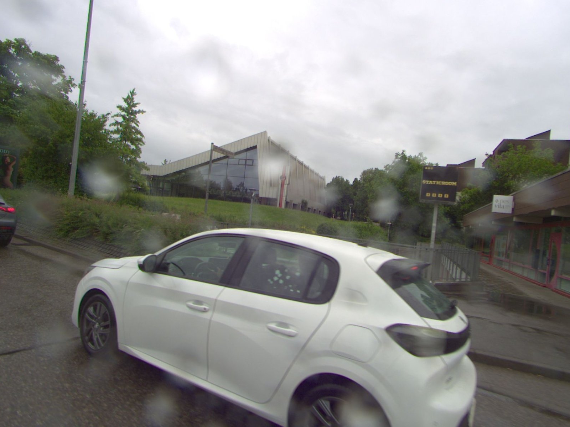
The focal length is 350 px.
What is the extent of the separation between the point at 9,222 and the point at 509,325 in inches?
428

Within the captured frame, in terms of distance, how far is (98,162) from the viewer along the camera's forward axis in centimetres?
1497

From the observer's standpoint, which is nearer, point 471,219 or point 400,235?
point 471,219

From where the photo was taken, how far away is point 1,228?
777 cm

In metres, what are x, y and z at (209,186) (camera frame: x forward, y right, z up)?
(9.43, -2.01, 0.68)

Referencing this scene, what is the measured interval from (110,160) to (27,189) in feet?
11.2

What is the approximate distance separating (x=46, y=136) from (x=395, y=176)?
3706 centimetres

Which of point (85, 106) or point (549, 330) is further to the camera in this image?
point (85, 106)

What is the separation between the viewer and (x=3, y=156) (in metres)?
15.9

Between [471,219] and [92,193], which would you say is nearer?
[92,193]

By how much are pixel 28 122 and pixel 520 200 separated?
20.8m

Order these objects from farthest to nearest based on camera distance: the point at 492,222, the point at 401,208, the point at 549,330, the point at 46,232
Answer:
the point at 401,208 > the point at 492,222 > the point at 46,232 > the point at 549,330

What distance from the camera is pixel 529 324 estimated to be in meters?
7.17

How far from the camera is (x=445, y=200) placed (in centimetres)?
1035

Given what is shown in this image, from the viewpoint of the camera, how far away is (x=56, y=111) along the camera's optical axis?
14615 millimetres

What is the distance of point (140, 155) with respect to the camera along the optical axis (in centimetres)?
3362

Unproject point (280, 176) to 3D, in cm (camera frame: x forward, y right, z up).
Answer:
(5976, -78, 596)

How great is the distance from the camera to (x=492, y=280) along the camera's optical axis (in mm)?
15214

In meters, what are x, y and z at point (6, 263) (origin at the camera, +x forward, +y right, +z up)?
(7.00, -5.49, -0.95)

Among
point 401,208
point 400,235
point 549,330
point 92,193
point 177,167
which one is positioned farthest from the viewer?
point 177,167

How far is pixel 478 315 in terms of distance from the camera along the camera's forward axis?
747 cm

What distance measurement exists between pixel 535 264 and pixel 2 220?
19719 mm

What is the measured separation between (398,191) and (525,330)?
123 feet
